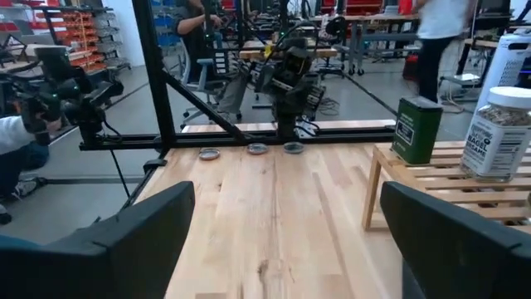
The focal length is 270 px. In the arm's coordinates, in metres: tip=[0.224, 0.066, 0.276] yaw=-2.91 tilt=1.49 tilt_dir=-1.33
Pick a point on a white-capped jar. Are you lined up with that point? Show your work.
White-capped jar: pixel (502, 132)
Spot straight below the gripper: below the image
Error right in the image ≈ 0.246 m
Error up in the image ≈ 0.180 m
Image right, in the arm's axes = (cos(yaw), sin(yaw)) = (cos(-2.91), sin(-2.91)) = (-0.973, -0.230)
Image up, in the arm's axes = (-sin(yaw), cos(yaw)) = (0.230, -0.973)
Move = error right * image right + error up * image up = 0.246 * (-0.973, -0.230) + 0.180 * (0.230, -0.973) = (-0.198, -0.232) m
Goal = tip + move = (0.224, 0.066) + (-0.198, -0.232) = (0.026, -0.166) m
Length of the move = sqrt((-0.198)^2 + (-0.232)^2) = 0.305 m
Lined up (within 0.02 m)? 0.305 >= 0.02, so no
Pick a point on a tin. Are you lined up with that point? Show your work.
Tin: pixel (416, 129)
Spot straight below the gripper: below the image
Error right in the image ≈ 0.182 m
Error up in the image ≈ 0.233 m
Image right, in the arm's axes = (cos(yaw), sin(yaw)) = (cos(-2.91), sin(-2.91)) = (-0.973, -0.230)
Image up, in the arm's axes = (-sin(yaw), cos(yaw)) = (0.230, -0.973)
Move = error right * image right + error up * image up = 0.182 * (-0.973, -0.230) + 0.233 * (0.230, -0.973) = (-0.123, -0.269) m
Goal = tip + move = (0.224, 0.066) + (-0.123, -0.269) = (0.101, -0.203) m
Length of the move = sqrt((-0.123)^2 + (-0.269)^2) = 0.296 m
Lined up (within 0.02 m)? 0.296 >= 0.02, so no
